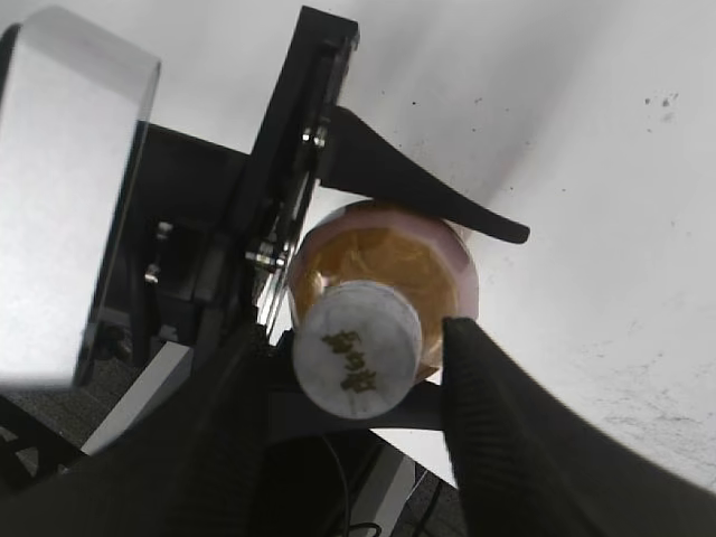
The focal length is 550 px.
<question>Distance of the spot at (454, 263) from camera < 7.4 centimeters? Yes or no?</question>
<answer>No.</answer>
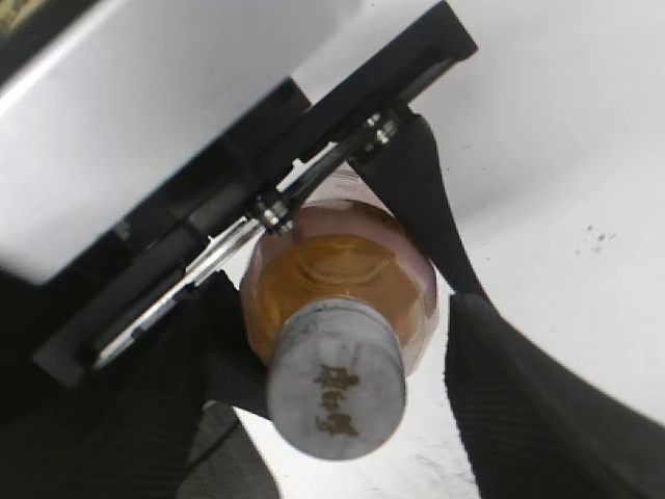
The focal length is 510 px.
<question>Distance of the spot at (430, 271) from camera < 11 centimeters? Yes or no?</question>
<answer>No.</answer>
